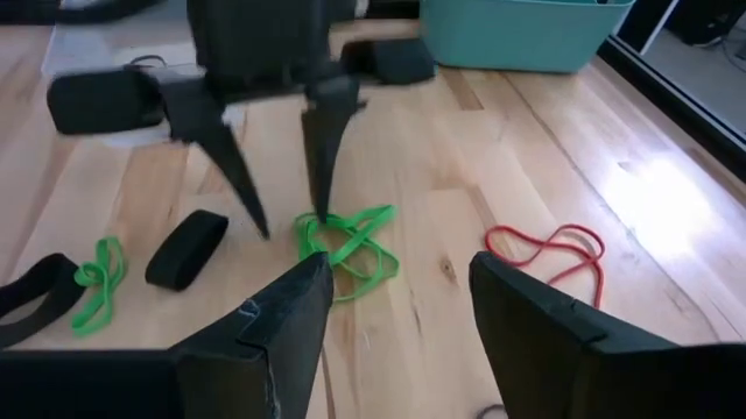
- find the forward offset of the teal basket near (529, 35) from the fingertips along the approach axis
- Roughly 308 mm.
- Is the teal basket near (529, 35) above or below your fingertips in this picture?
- Above.
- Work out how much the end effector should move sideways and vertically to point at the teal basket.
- Right 144 mm, up 82 mm.
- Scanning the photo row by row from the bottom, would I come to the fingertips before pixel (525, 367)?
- No.
